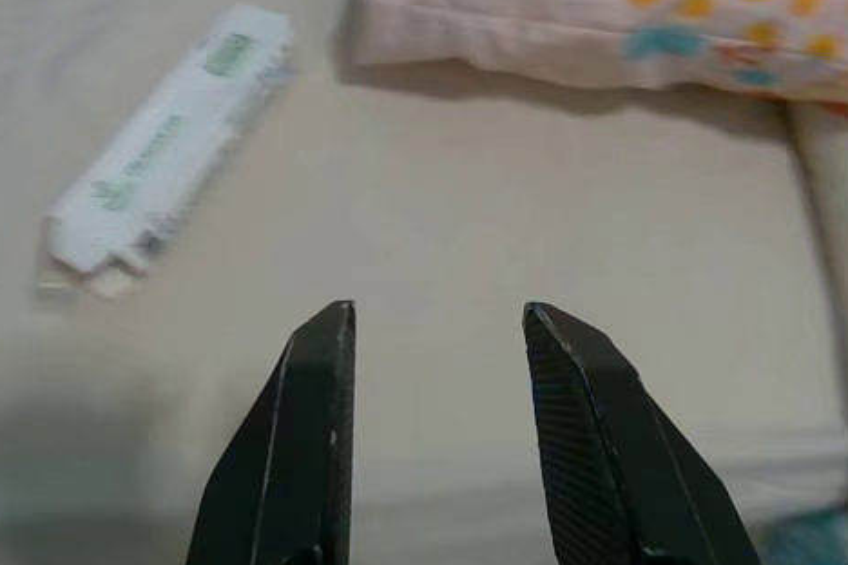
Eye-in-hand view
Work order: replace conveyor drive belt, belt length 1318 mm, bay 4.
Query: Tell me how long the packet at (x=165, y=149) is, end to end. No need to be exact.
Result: roughly 168 mm
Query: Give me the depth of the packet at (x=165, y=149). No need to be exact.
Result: roughly 329 mm
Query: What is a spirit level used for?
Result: A spirit level is used to check whether a surface is horizontal or vertical.
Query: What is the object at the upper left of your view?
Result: A long white packet
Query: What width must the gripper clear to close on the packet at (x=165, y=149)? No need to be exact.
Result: roughly 46 mm
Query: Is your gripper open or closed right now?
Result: It is open
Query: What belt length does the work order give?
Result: The work order gives a belt length of 1318 mm.
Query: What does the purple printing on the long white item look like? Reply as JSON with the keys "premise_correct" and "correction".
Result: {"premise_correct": false, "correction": "The printing on the long white item is green, not purple."}
